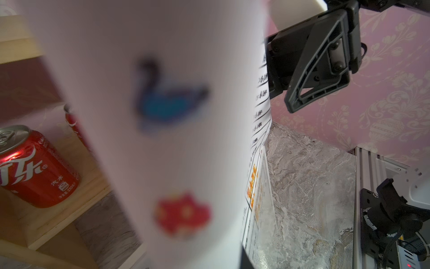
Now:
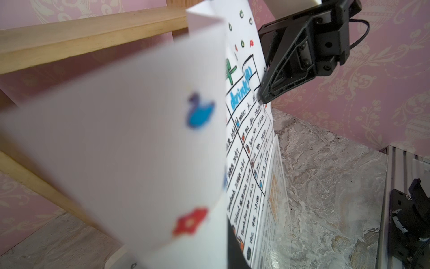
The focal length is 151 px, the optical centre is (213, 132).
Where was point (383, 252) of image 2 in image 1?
[358, 251]
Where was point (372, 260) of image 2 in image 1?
[349, 260]
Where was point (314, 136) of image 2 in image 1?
[292, 140]
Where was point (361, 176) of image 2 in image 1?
[335, 177]
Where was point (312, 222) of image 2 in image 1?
[294, 228]
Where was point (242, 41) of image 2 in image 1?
moved
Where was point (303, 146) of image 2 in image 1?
[282, 150]
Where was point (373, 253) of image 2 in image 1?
[349, 253]
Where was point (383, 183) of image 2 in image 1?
[354, 183]
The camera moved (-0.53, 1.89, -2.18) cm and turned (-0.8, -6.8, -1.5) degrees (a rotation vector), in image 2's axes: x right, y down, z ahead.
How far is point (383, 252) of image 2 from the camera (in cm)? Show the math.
Same point in image 1: (358, 251)
Lens distortion: small, but non-square pixels can throw off triangulation
Estimated depth ≈ 36.8 cm
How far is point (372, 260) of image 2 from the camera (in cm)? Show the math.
Same point in image 1: (349, 260)
Lens distortion: small, but non-square pixels can throw off triangulation
Estimated depth ≈ 36.0 cm
